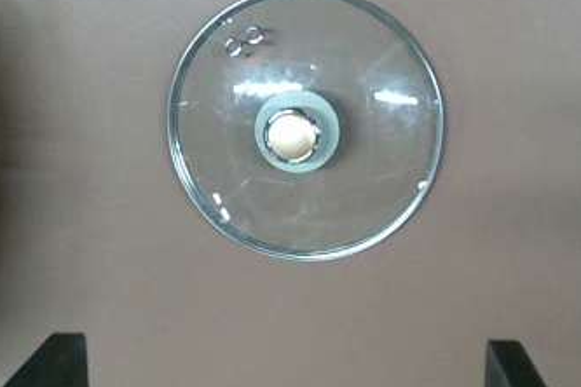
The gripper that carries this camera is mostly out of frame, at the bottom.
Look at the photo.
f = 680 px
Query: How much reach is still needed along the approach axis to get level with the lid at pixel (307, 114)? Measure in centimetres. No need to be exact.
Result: 39
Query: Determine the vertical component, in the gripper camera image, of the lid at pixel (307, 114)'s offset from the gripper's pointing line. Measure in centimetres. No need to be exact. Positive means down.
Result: -3
